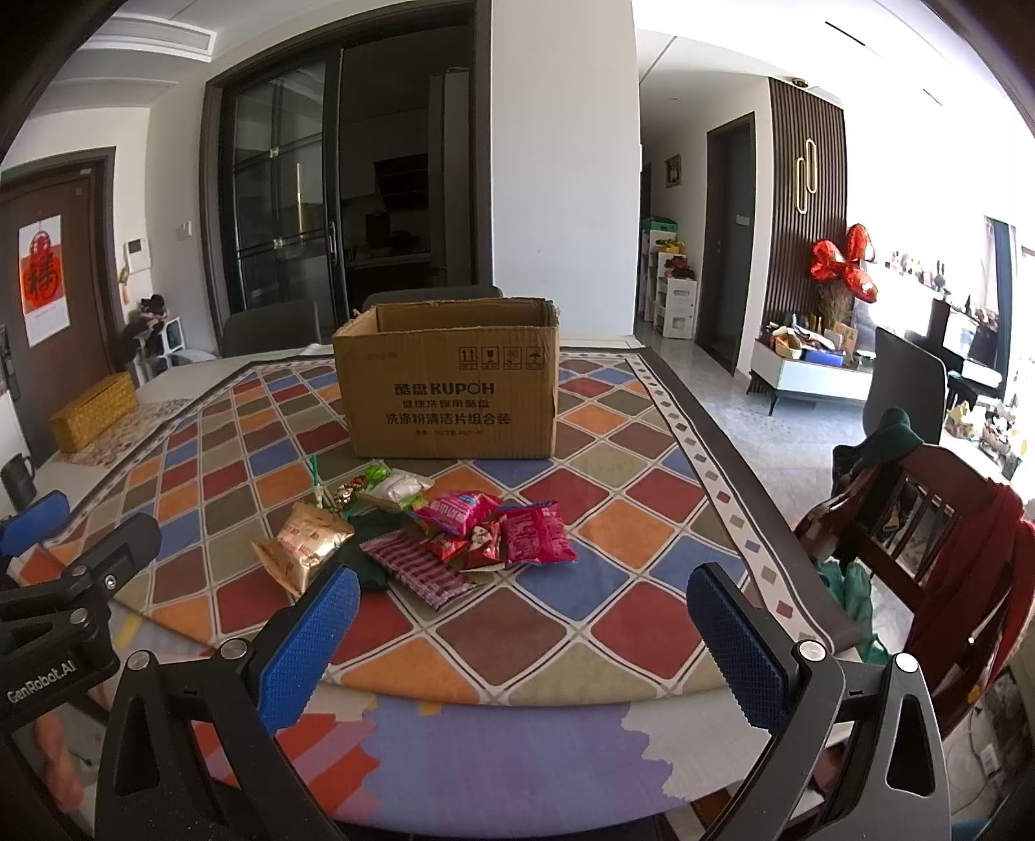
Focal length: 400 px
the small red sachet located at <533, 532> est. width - 2 inches.
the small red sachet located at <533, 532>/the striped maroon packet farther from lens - The small red sachet.
